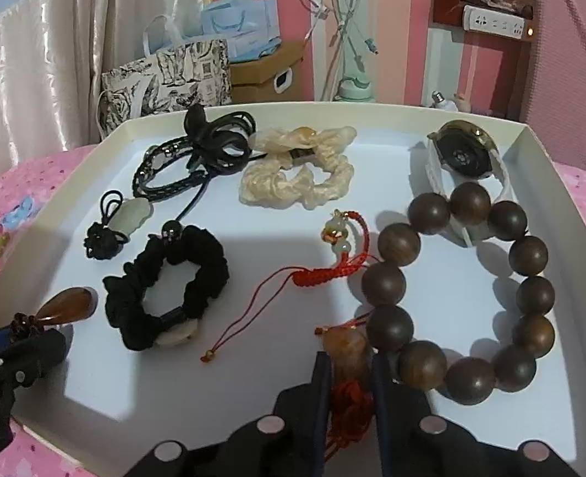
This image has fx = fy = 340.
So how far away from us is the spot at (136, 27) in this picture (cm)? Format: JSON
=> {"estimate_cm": 57.0}
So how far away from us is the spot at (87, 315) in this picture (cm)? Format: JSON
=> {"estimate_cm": 15.9}
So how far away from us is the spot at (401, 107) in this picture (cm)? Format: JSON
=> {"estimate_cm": 21.0}
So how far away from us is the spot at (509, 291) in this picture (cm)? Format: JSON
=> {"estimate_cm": 13.6}
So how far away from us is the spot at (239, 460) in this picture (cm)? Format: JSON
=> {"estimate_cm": 6.1}
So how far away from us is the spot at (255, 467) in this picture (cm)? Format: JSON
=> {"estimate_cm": 5.8}
